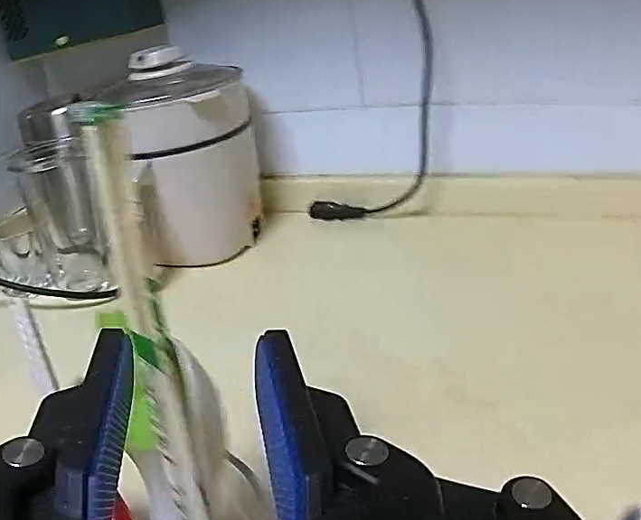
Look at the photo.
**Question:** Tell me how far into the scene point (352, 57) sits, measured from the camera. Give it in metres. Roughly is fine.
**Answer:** 0.59 metres

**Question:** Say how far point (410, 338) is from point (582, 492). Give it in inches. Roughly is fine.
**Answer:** 8 inches

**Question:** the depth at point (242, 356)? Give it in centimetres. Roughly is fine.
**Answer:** 44 centimetres

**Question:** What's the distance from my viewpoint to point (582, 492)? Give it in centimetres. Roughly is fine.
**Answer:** 28 centimetres

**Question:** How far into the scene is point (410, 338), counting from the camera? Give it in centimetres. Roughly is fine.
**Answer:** 44 centimetres

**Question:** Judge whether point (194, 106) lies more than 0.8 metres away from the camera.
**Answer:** no

